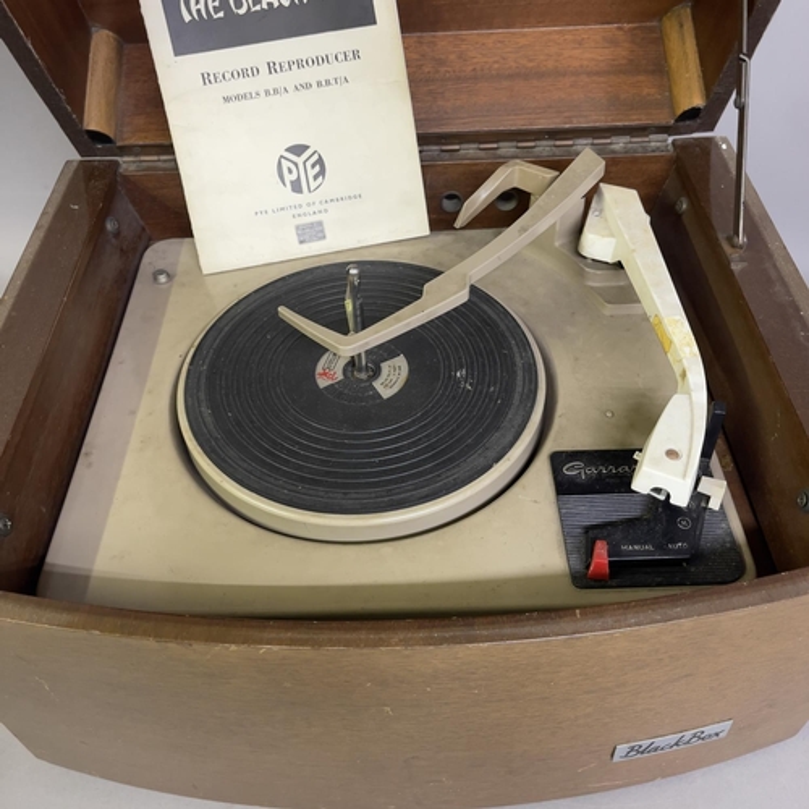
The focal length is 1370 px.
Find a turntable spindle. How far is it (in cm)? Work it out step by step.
Location: (355, 319)
Endpoints: (350, 264), (361, 377)
Apparent span = sqrt((361 - 350)**2 + (377 - 264)**2) = 114 px
Real span ~ 6.3 cm
Distance from the camera = focal length * real span / apparent span = 1370 * 6.3 / 114 = 75.7 cm
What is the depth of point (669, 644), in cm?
64.6
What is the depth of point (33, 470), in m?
0.729
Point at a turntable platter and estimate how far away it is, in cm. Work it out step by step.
Location: (353, 423)
Endpoints: (178, 413), (544, 400)
Apparent span = sqrt((544 - 178)**2 + (413 - 400)**2) = 366 px
Real span ~ 20.4 cm
Distance from the camera = focal length * real span / apparent span = 1370 * 20.4 / 366 = 76.4 cm
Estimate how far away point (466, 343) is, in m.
0.802
